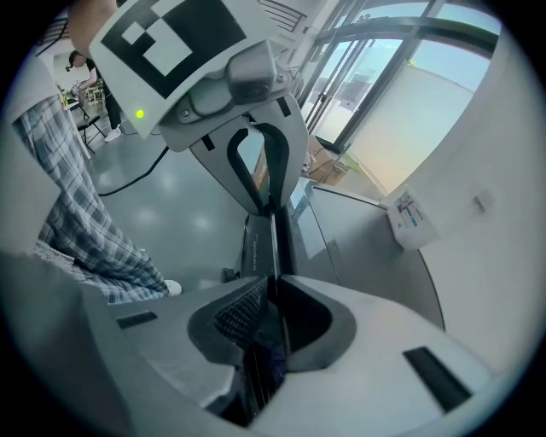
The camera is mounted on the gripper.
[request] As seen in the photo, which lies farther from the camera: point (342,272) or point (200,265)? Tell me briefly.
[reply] Point (200,265), I'd say.
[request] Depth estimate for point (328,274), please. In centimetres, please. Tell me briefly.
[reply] Close to 11.8 cm.
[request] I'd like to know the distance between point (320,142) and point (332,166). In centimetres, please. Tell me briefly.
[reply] Around 35.6 cm, point to point.
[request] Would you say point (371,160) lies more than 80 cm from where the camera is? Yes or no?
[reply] yes
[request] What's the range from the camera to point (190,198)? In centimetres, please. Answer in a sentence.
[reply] That's 101.8 cm.
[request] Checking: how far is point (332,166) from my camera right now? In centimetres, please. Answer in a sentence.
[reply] It's about 95.7 cm away.
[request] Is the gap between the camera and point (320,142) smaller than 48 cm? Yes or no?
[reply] no
